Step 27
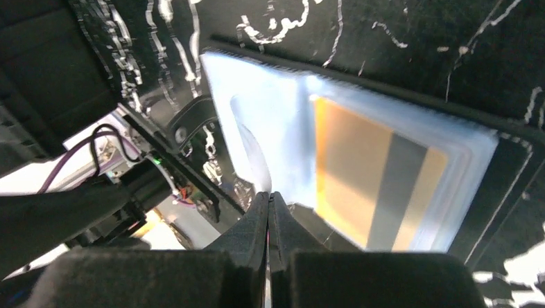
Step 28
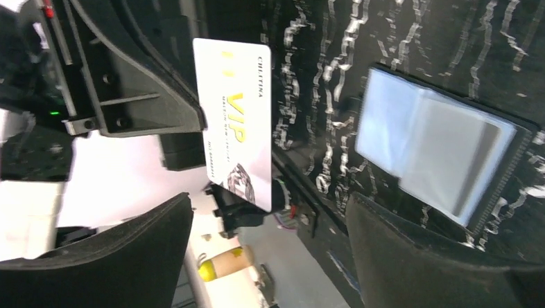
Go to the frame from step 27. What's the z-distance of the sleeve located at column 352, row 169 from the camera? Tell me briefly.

Somewhere near 136 mm.

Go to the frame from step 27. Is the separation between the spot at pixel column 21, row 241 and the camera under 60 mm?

No.

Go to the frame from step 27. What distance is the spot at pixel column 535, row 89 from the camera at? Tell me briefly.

Maybe 78 mm.

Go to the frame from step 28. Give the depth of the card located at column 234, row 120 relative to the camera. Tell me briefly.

About 155 mm from the camera.

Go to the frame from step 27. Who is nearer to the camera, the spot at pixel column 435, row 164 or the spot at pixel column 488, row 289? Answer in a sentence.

The spot at pixel column 435, row 164 is in front.

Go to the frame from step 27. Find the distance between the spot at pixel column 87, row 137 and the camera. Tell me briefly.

410 mm from the camera.

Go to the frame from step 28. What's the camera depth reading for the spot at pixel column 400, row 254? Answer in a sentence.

Its depth is about 84 mm.

